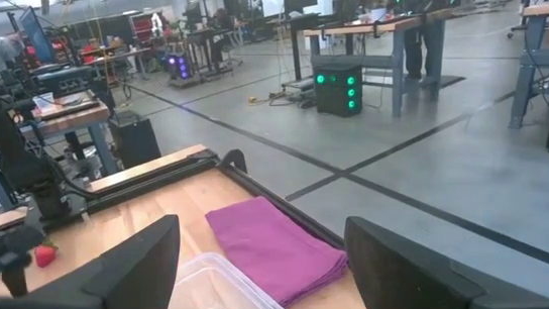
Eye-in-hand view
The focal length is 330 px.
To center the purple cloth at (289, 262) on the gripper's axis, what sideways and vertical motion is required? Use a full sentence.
The alignment correction needed for the purple cloth in the gripper's own frame is 6.2 cm right and 20.3 cm down.

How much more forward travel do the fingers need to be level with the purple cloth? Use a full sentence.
For the fingertips to be even with the purple cloth, the arm must advance 27.7 cm.

